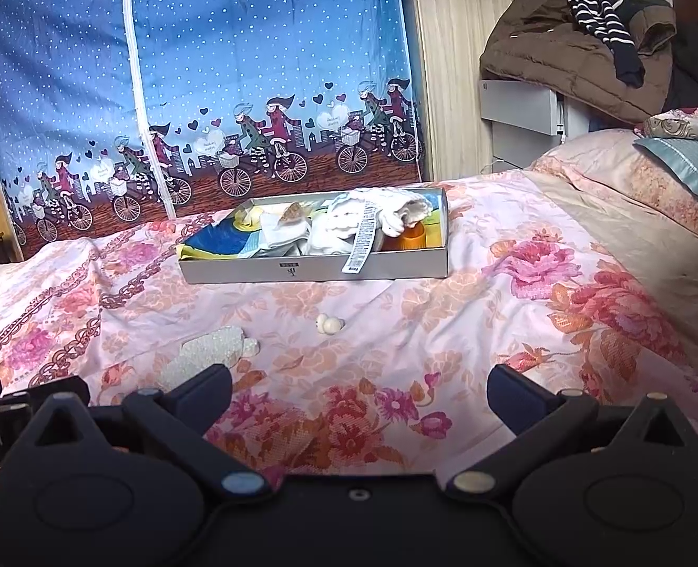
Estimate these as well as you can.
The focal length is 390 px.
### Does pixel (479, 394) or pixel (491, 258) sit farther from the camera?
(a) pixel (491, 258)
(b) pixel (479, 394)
a

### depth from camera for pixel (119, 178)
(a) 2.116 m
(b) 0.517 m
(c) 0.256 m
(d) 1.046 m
d

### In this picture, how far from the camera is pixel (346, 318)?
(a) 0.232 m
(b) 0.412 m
b

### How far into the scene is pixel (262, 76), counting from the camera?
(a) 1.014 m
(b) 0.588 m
a

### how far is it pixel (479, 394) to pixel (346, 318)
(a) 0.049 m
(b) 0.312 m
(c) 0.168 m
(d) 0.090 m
c

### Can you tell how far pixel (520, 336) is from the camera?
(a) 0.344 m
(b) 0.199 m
a

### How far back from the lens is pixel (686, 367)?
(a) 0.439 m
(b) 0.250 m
b

